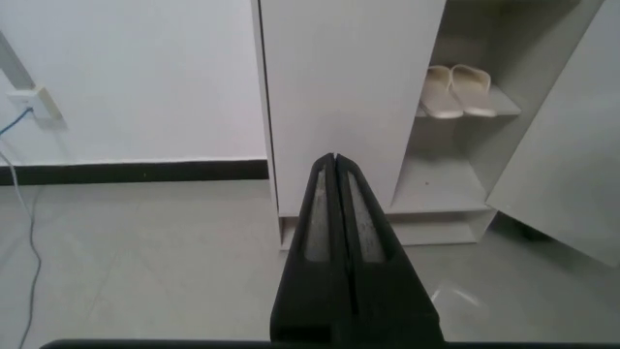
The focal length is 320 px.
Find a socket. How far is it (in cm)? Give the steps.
Position in the image: (33, 98)
Endpoints: (31, 89), (37, 120)
Size in pixels = √((37 - 31)² + (120 - 89)²) = 32 px
True size ≈ 7.5 cm
Distance = focal length × true size / size in pixels = 320 × 7.5 / 32 = 75.0 cm
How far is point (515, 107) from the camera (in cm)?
61.8
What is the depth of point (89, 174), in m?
0.91
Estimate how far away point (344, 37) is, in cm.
43.2
